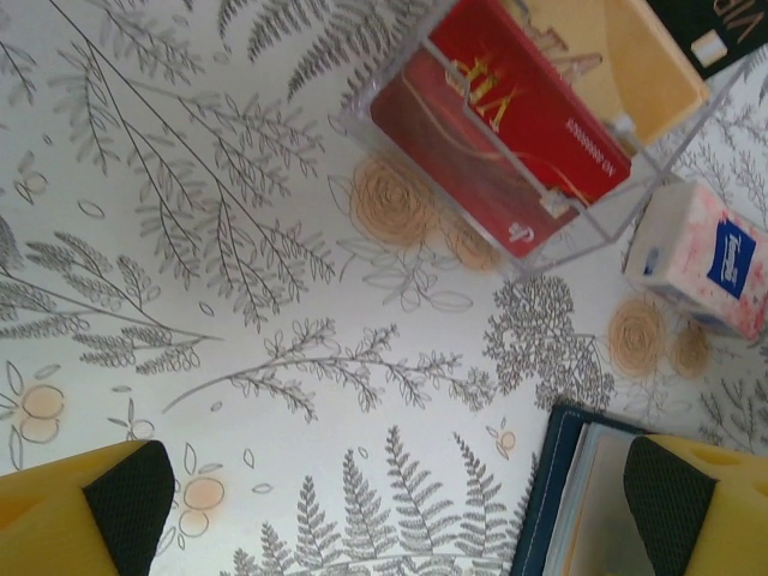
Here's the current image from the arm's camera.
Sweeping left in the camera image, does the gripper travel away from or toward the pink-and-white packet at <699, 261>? away from
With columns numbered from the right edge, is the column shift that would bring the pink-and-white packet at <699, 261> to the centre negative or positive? positive
